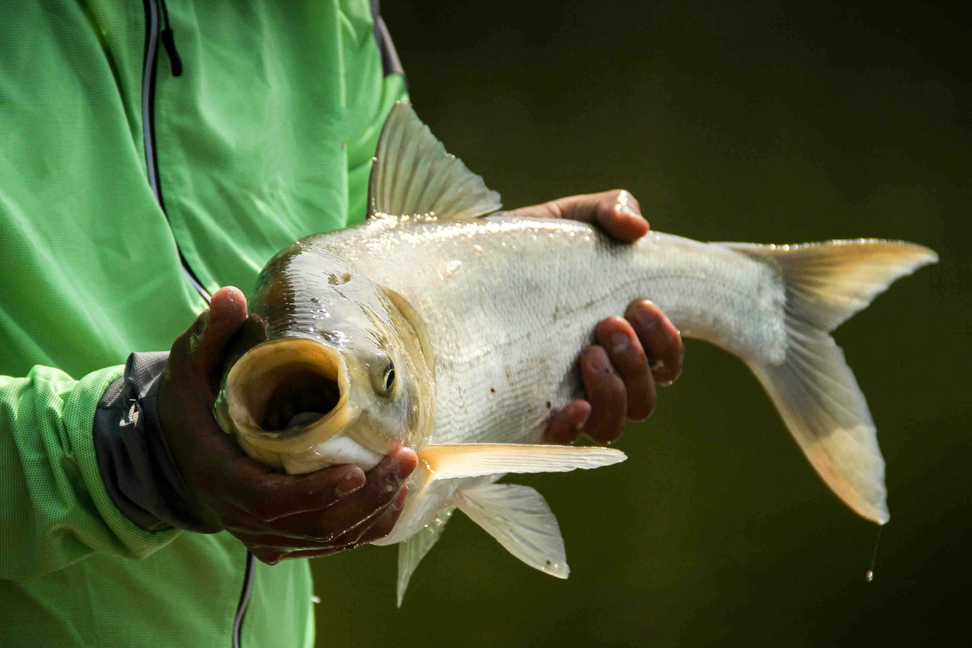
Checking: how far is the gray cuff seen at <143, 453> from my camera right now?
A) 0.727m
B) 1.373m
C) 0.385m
A) 0.727m

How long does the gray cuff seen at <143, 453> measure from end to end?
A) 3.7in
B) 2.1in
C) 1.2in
A) 3.7in

